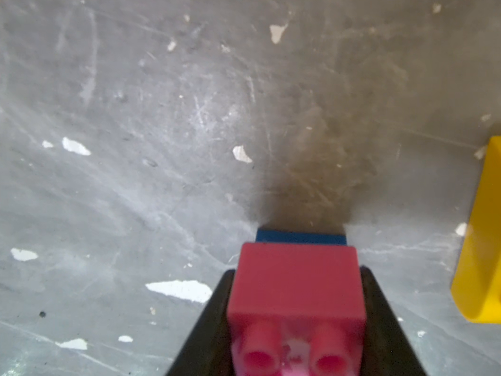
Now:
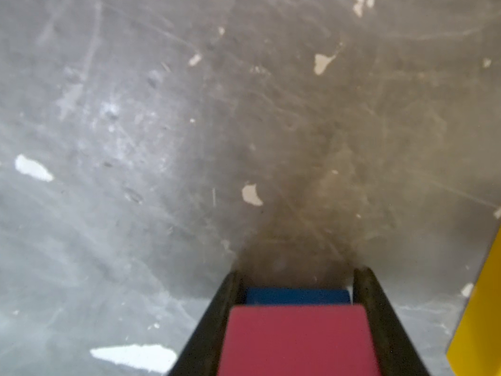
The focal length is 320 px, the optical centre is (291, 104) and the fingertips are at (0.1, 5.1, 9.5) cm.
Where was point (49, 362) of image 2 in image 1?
[119, 294]
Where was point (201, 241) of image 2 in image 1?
[209, 195]
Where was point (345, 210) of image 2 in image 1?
[326, 162]
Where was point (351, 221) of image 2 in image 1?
[333, 171]
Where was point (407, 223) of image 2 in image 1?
[386, 169]
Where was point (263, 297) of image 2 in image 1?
[267, 237]
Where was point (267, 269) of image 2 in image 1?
[267, 216]
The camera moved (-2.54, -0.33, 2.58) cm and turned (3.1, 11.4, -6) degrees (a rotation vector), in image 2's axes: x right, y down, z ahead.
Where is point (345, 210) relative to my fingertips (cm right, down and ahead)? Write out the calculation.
Match in image 1: (326, 162)
Lens distortion: small
With the camera's turn undone = (326, 162) rotated by (-3.1, -11.4, 6) degrees = (255, 180)
Disparity in x = 255 - 345 = -90 px
Pixels from centre = 255 - 291 = -36 px
Depth = (focal length × move right - pixels from centre × move ahead) / disparity = (320 × (-2.54) - (-36) × 2.58) / (-90) = (-812.8 - (-92.88)) / (-90) = -719.92 / (-90) = 8.0 cm
Right of the camera ≈ 1.4 cm
Down from the camera ≈ 2.5 cm
Offset = (right, down, depth) - fingertips = (1.4, 2.5, 8.0) - (0.1, 5.1, 9.5) = (1.3, -2.6, -1.5) cm
Between the fingers? no
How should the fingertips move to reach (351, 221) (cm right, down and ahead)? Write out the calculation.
Match in image 1: (333, 171)
Lens distortion: small
With the camera's turn undone = (333, 171) rotated by (-3.1, -11.4, 6) degrees = (261, 190)
Disparity in x = 261 - 351 = -90 px
Pixels from centre = 261 - 291 = -30 px
Depth = (focal length × move right - pixels from centre × move ahead) / disparity = (320 × (-2.54) - (-30) × 2.58) / (-90) = (-812.8 - (-77.4)) / (-90) = -735.4 / (-90) = 8.2 cm
Right of the camera ≈ 1.5 cm
Down from the camera ≈ 2.8 cm
Offset = (right, down, depth) - fingertips = (1.5, 2.8, 8.2) - (0.1, 5.1, 9.5) = (1.4, -2.3, -1.3) cm
Between the fingers? no
